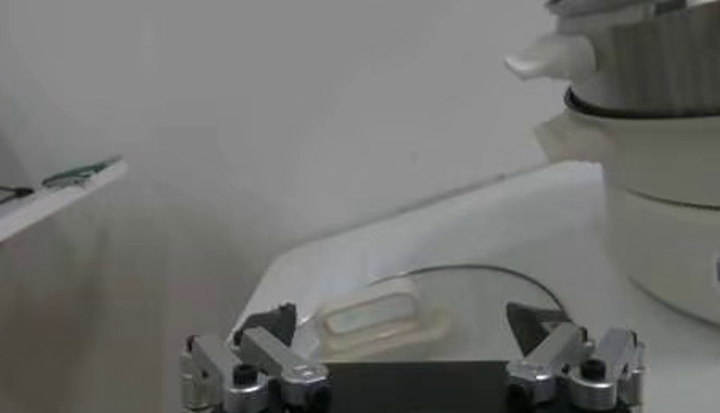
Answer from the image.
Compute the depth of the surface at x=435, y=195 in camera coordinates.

745 millimeters

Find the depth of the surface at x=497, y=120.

698 millimeters

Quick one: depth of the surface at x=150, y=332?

881 millimeters

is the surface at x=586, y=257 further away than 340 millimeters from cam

yes

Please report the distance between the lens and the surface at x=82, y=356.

914 millimeters

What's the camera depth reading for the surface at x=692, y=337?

325 millimeters

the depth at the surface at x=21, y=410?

973 millimeters

